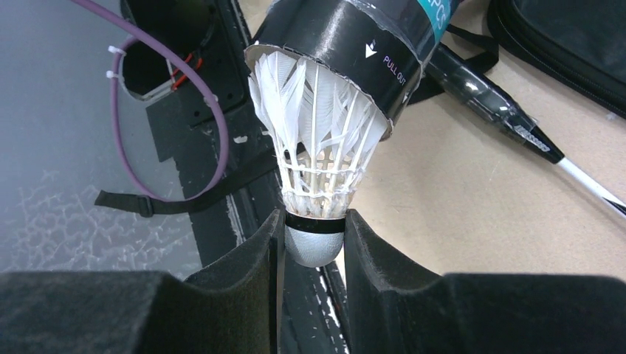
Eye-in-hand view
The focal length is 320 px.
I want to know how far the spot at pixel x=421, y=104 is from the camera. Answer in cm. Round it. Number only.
27
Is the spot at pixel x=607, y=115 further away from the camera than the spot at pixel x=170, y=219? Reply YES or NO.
NO
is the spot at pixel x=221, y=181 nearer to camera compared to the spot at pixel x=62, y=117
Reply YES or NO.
YES
